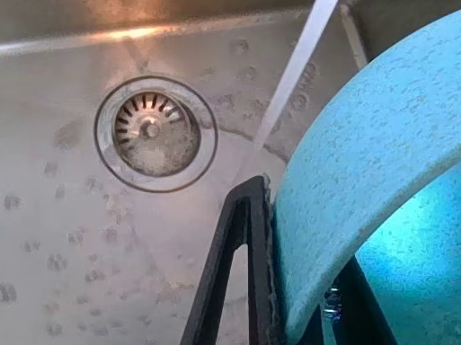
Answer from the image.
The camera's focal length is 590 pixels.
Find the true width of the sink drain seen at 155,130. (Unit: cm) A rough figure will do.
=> Looks like 11 centimetres.
